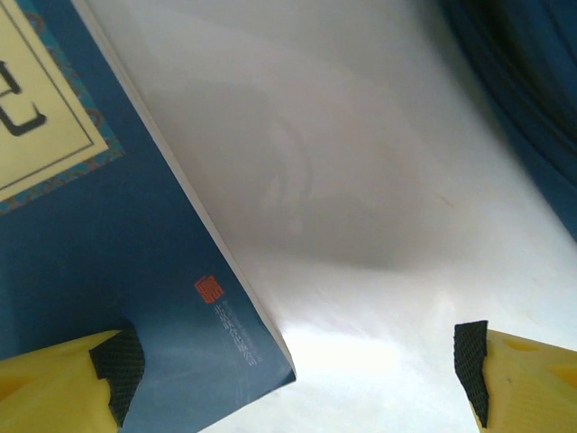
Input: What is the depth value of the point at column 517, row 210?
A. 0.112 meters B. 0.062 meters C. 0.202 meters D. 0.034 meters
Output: A.
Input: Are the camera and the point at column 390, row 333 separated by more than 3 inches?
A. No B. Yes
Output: B.
